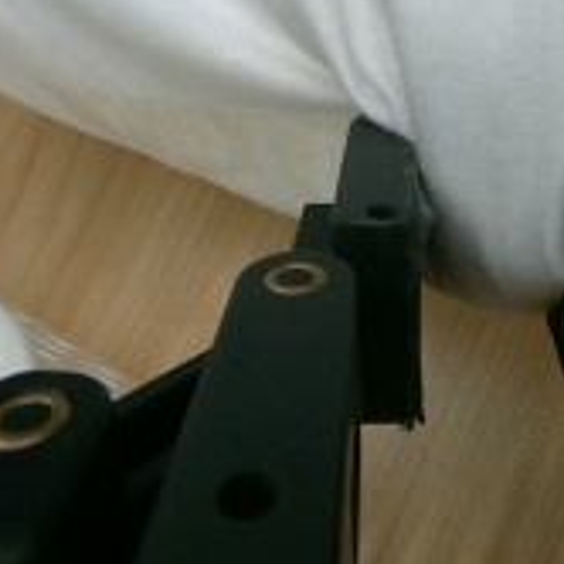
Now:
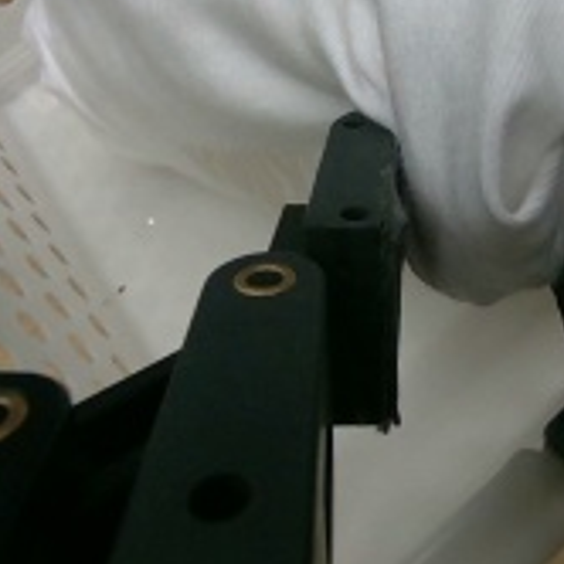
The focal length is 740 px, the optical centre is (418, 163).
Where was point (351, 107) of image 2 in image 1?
moved
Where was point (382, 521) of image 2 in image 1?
out of view
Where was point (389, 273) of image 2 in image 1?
on the gripper
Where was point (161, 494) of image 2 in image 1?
on the gripper
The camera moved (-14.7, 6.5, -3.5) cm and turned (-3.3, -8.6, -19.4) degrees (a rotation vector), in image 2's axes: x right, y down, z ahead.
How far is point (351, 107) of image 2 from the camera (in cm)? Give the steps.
Match in image 1: it moved, so can't triangulate
Estimated depth ≈ 10.0 cm
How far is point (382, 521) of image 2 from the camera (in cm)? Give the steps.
Match in image 1: out of view, so can't triangulate
Estimated depth ≈ 16.9 cm
